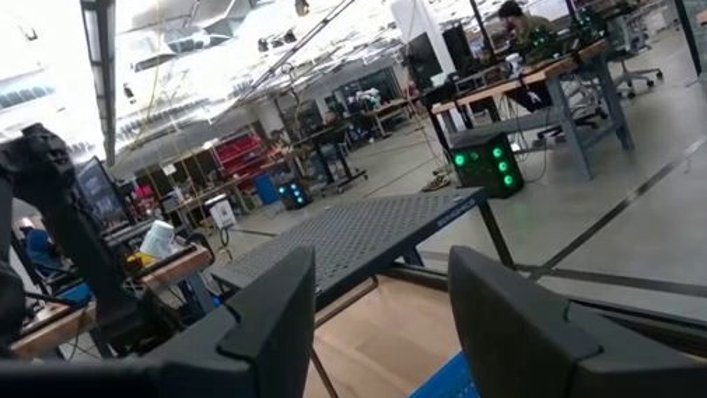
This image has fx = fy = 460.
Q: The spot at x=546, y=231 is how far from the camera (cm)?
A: Around 269.6 cm.
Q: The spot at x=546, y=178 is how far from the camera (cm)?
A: Around 355.8 cm.
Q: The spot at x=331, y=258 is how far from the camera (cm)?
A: Around 43.9 cm.
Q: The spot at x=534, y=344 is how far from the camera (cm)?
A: Around 7.0 cm.
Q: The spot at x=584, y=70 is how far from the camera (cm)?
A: Around 328.7 cm.
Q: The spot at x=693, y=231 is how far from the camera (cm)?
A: Around 206.1 cm.
